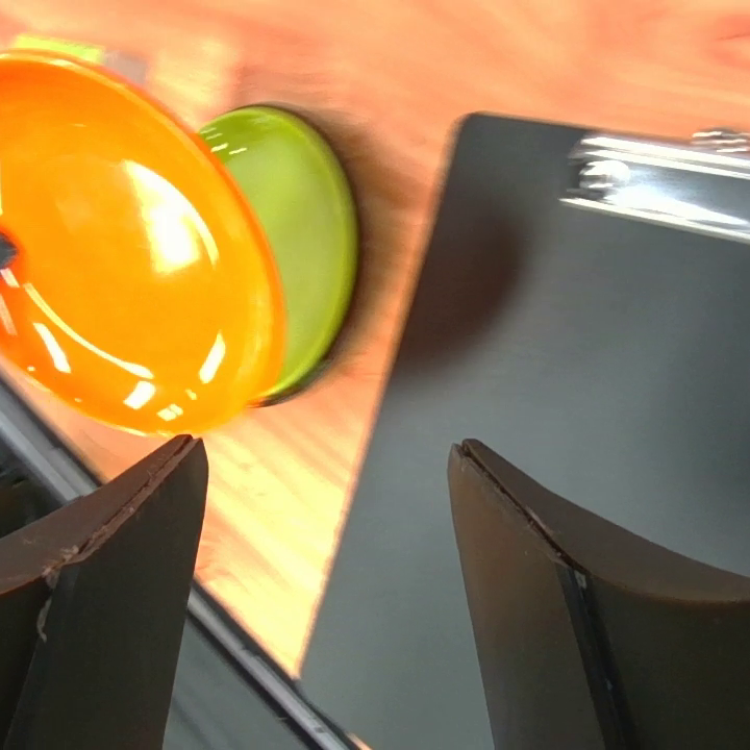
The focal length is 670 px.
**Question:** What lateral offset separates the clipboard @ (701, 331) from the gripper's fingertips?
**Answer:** 13.8cm right

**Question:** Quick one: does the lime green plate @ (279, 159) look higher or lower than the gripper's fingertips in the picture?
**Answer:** higher

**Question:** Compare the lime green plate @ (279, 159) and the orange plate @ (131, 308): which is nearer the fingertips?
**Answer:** the orange plate

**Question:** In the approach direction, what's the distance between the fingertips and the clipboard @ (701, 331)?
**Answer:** ~8.5cm

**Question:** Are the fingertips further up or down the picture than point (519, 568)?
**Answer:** up

